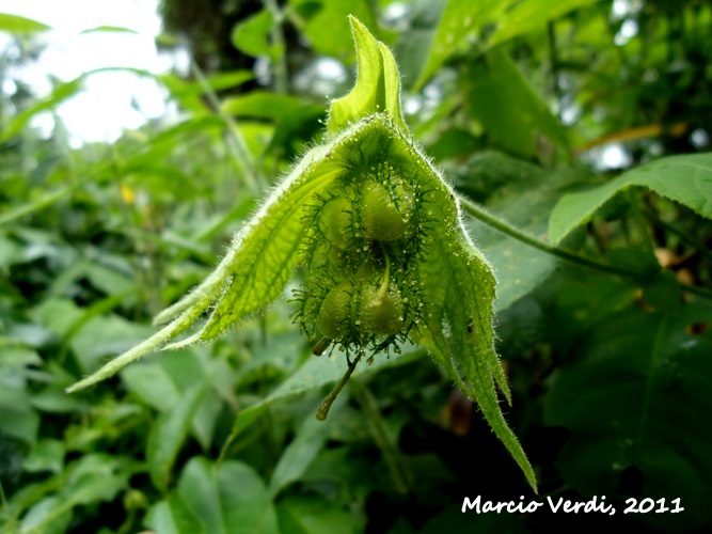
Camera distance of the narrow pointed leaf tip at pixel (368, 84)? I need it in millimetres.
Approximately 102 millimetres.
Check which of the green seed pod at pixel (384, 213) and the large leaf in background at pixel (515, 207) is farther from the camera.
The large leaf in background is further.
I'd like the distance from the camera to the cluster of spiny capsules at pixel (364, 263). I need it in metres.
I'd say 0.103 metres.
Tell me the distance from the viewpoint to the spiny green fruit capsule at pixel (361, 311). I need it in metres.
The camera is 0.098 metres from the spiny green fruit capsule at pixel (361, 311).
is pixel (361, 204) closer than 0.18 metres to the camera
yep
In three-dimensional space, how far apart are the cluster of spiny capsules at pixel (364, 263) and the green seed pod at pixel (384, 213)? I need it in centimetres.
Around 0.7 centimetres, point to point.
